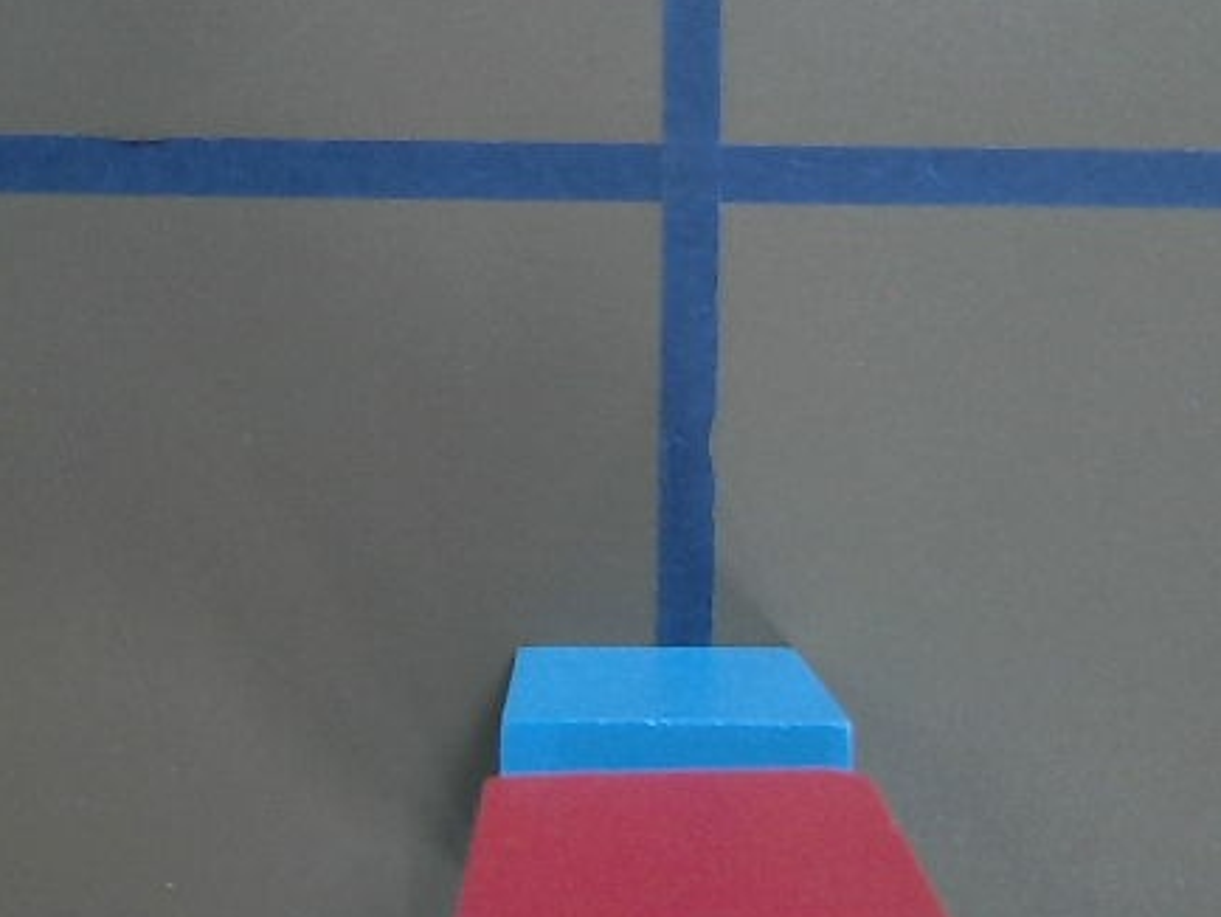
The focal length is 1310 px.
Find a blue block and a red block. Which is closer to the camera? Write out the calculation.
Blue block: at (589, 710), depth: about 18.5 cm
Red block: at (651, 915), depth: about 13.2 cm
Compare the depths: 13.2 < 18.5
Answer: red block
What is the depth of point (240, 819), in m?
0.227
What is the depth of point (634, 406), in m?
0.227
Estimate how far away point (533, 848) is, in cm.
14.4
